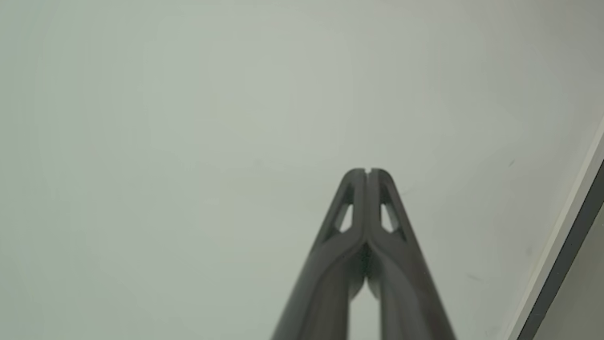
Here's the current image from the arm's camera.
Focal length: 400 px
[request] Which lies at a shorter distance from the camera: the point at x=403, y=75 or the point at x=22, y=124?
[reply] the point at x=403, y=75
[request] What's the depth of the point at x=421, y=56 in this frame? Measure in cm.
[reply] approximately 52 cm
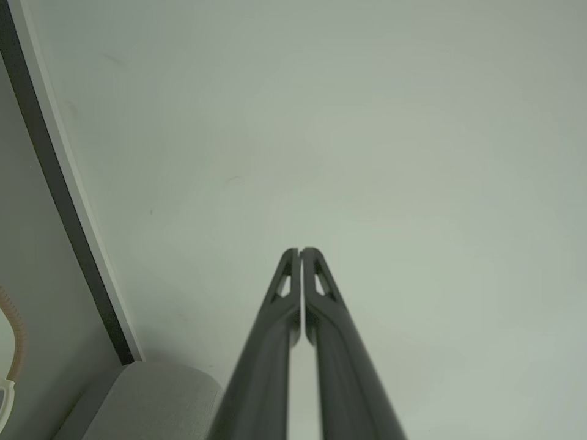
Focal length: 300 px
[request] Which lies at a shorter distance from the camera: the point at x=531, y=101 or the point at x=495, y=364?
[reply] the point at x=531, y=101
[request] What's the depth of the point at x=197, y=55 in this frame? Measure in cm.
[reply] approximately 49 cm
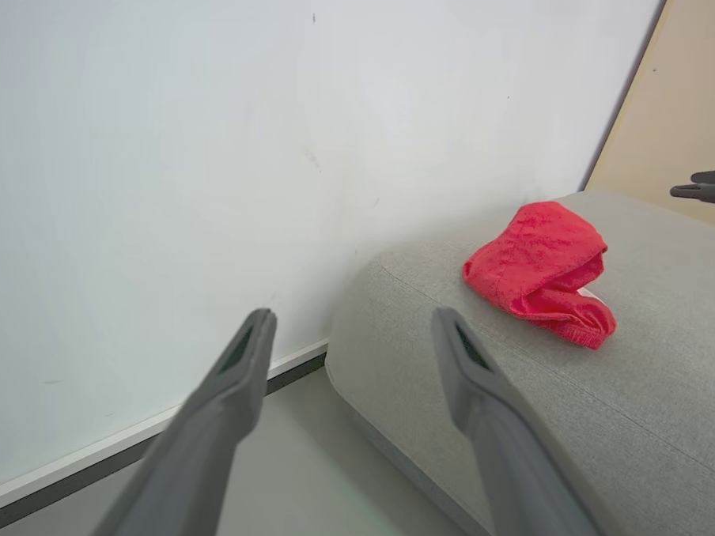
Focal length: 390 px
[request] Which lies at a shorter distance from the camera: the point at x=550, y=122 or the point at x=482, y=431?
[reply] the point at x=482, y=431
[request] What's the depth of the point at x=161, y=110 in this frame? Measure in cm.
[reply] approximately 39 cm
